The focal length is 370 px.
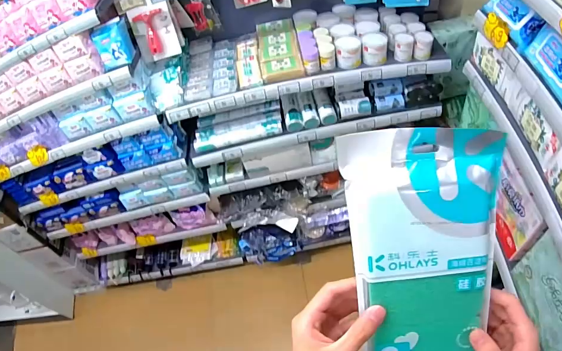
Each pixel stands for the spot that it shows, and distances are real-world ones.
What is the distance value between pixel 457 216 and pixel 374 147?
0.095 metres

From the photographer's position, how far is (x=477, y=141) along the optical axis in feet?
0.922

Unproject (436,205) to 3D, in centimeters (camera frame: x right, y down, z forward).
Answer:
(13.1, 2.4, 29.3)

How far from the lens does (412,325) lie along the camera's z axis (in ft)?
1.053

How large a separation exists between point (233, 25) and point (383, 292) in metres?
1.058

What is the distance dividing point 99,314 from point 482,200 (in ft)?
7.018

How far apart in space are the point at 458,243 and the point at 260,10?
102.8cm

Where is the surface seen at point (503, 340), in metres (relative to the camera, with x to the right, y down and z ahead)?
(0.249, 0.183, 0.329)

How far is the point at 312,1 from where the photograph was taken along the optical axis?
1.110 meters

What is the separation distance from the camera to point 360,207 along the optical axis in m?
0.308

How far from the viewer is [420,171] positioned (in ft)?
0.971

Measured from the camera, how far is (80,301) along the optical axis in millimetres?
1888

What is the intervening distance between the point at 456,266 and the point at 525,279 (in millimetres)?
700

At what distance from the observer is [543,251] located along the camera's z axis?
68.9 centimetres

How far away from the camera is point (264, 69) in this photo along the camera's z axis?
1.052 m

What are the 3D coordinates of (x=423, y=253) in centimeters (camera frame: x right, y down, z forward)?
(12.5, 6.8, 30.3)

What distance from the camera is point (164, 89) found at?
107.4 centimetres
